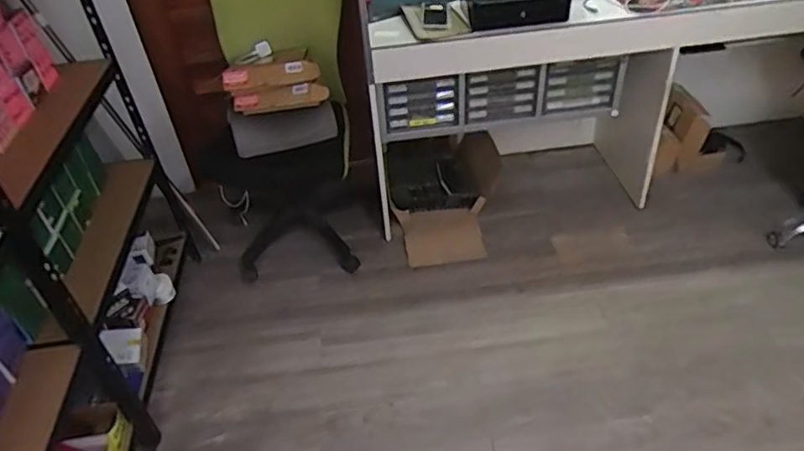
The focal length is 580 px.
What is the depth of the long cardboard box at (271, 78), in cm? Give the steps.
Edges: (222, 81), (319, 69)
Physical span ≈ 28.4 cm
Span in pixels = √((319 − 222)² + (81 − 69)²) = 98 px
Distance from the camera = focal length × physical span ÷ span in pixels = 580 × 28.4 ÷ 98 = 168.1 cm
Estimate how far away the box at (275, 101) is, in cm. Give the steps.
Edges: (233, 105), (329, 92)
Physical span ≈ 28.7 cm
Span in pixels = √((329 − 233)² + (105 − 92)²) = 97 px
Distance from the camera = focal length × physical span ÷ span in pixels = 580 × 28.7 ÷ 97 = 171.6 cm
